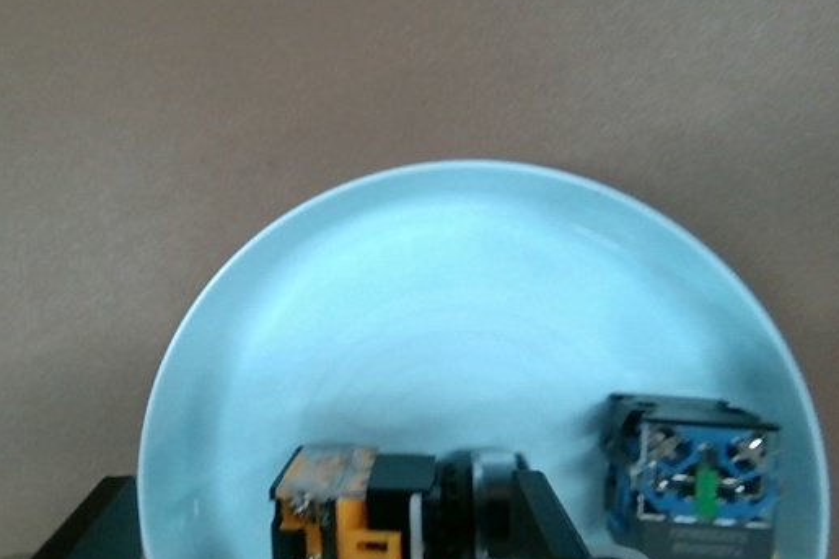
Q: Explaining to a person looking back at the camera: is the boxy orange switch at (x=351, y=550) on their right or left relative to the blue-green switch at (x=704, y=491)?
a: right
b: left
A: a: right
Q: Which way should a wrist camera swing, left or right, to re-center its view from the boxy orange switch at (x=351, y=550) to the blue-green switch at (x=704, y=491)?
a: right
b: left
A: a: right
